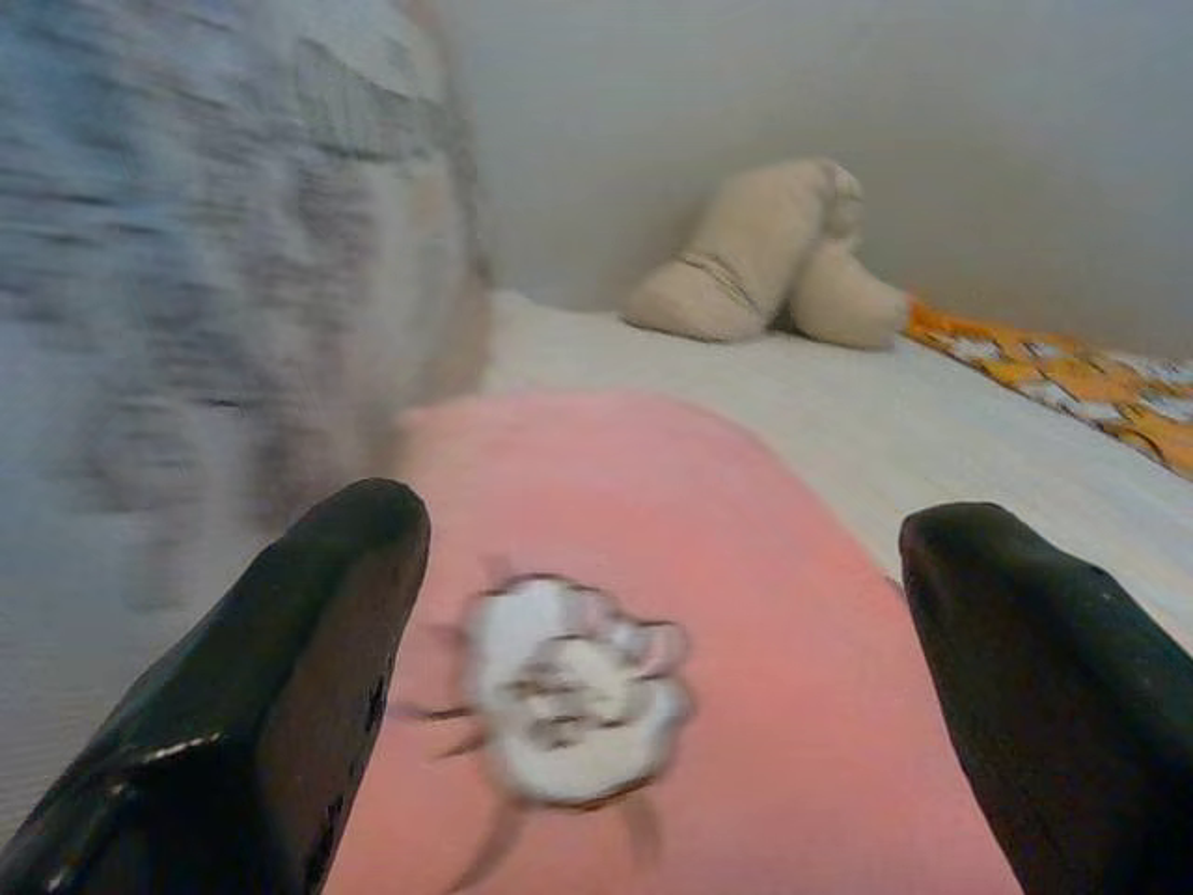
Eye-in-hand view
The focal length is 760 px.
Q: depth from camera for the white round emblem at <560, 687>
1) 0.11 metres 2) 0.23 metres 3) 0.05 metres 4) 0.51 metres
A: 2)
Q: For a 0.09 metres opening, is the white round emblem at <560, 687> narrow enough?
1) No 2) Yes
A: 2)
